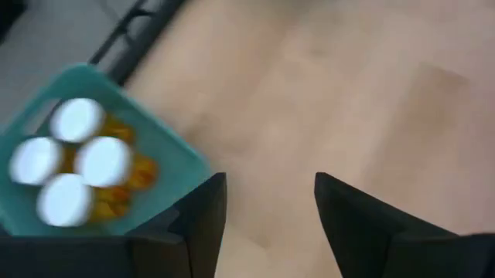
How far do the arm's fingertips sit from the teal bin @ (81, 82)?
24.2 centimeters.
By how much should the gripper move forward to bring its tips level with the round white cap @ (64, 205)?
Approximately 8.0 centimeters.
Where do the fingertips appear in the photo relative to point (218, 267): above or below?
The fingertips appear above point (218, 267) in the photo.
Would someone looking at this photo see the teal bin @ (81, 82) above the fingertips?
Yes.
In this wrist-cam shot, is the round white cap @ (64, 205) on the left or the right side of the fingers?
My answer: left.
